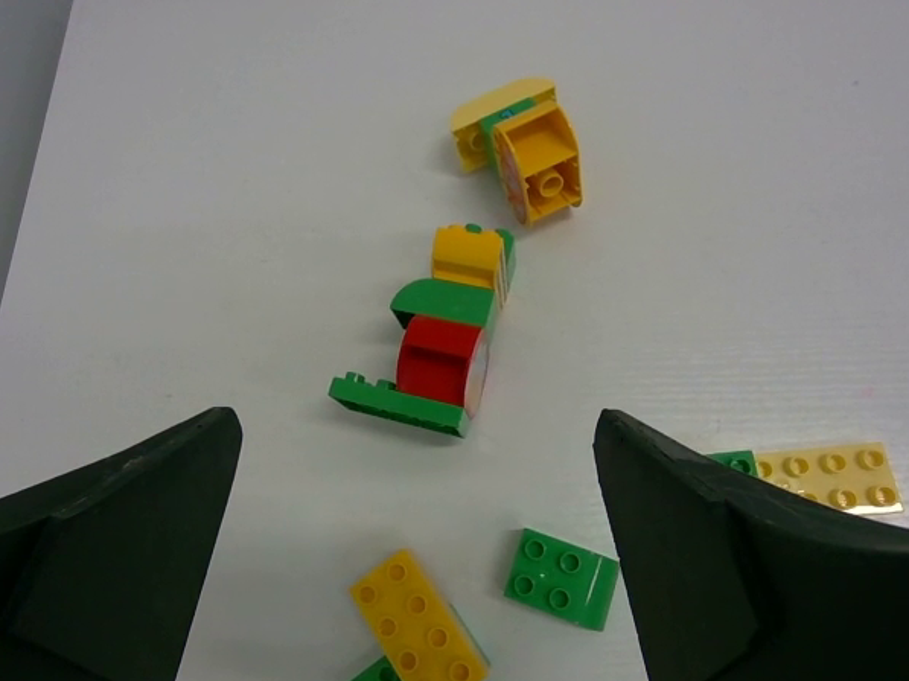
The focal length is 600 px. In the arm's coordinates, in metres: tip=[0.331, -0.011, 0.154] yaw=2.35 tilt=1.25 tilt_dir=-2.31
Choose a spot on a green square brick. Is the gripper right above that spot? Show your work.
Green square brick: at (561, 576)
Going straight down, the gripper lands at: (473, 499)
Error right in the image ≈ 0.040 m
Error up in the image ≈ -0.037 m
Image right, in the arm's axes = (cos(yaw), sin(yaw)) = (cos(2.35), sin(2.35)) = (-0.703, 0.711)
Image up, in the arm's axes = (-sin(yaw), cos(yaw)) = (-0.711, -0.703)
Move = error right × image right + error up × image up = 0.040 × (-0.703, 0.711) + (-0.037) × (-0.711, -0.703) = (-0.002, 0.054) m
Target = tip + move = (0.331, -0.011) + (-0.002, 0.054) = (0.329, 0.043) m
Distance to move = √((-0.002)² + 0.054²) = 0.054 m
Lined up (within 0.02 m)? 0.054 ≥ 0.02, so no
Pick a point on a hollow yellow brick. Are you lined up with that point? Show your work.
Hollow yellow brick: at (532, 142)
Going straight down, the gripper lands at: (473, 499)
Error right in the image ≈ 0.039 m
Error up in the image ≈ 0.169 m
Image right, in the arm's axes = (cos(yaw), sin(yaw)) = (cos(2.35), sin(2.35)) = (-0.703, 0.711)
Image up, in the arm's axes = (-sin(yaw), cos(yaw)) = (-0.711, -0.703)
Move = error right × image right + error up × image up = 0.039 × (-0.703, 0.711) + 0.169 × (-0.711, -0.703) = (-0.148, -0.091) m
Target = tip + move = (0.331, -0.011) + (-0.148, -0.091) = (0.183, -0.102) m
Distance to move = √((-0.148)² + (-0.091)²) = 0.174 m
Lined up (within 0.02 m)? 0.174 ≥ 0.02, so no
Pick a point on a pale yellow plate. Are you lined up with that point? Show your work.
Pale yellow plate: at (836, 477)
Going straight down, the gripper lands at: (473, 499)
Error right in the image ≈ 0.166 m
Error up in the image ≈ 0.005 m
Image right, in the arm's axes = (cos(yaw), sin(yaw)) = (cos(2.35), sin(2.35)) = (-0.703, 0.711)
Image up, in the arm's axes = (-sin(yaw), cos(yaw)) = (-0.711, -0.703)
Move = error right × image right + error up × image up = 0.166 × (-0.703, 0.711) + 0.005 × (-0.711, -0.703) = (-0.120, 0.115) m
Target = tip + move = (0.331, -0.011) + (-0.120, 0.115) = (0.211, 0.104) m
Distance to move = √((-0.120)² + 0.115²) = 0.166 m
Lined up (within 0.02 m)? 0.166 ≥ 0.02, so no
